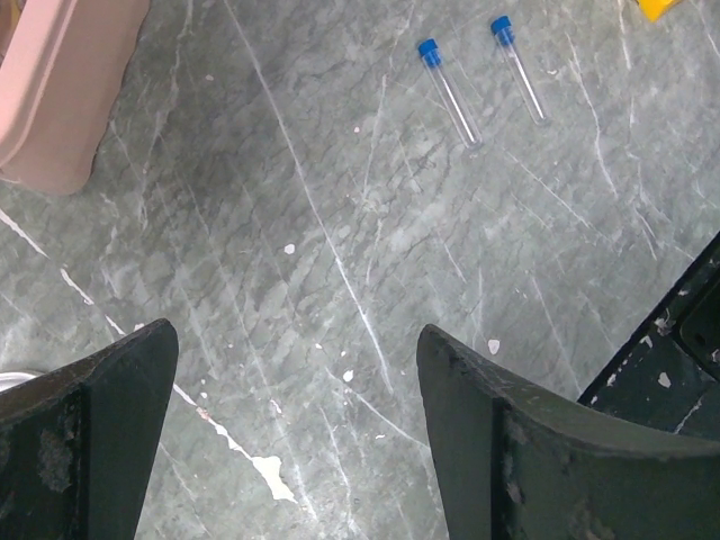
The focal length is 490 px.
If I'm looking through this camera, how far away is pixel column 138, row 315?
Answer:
305 mm
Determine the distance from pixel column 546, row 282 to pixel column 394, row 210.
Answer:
124 mm
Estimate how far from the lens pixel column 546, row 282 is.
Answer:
366 mm
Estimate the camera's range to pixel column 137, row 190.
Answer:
311 mm
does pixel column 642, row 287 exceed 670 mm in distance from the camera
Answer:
Nope
